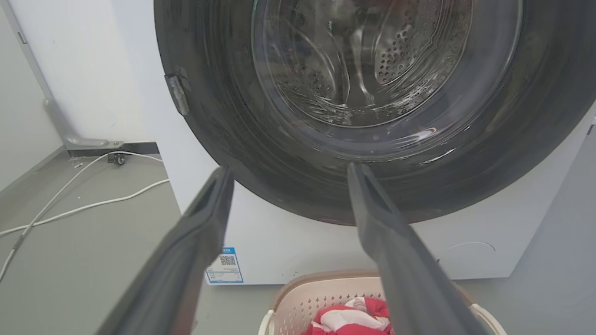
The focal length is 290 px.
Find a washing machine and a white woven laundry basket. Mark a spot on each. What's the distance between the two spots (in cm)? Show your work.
Washing machine: at (413, 62), depth ≈ 39.0 cm
White woven laundry basket: at (318, 291), depth ≈ 46.7 cm
Difference in the image plane ≈ 37.2 cm
Depth difference = 46.7 - 39.0 = 7.7 cm
Distance = √(difference in the image plane² + depth difference²) = √(37.2² + 7.7²) = 38.0 cm
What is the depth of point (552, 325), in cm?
50.6
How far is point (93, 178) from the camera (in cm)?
100.2
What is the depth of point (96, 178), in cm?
100.1
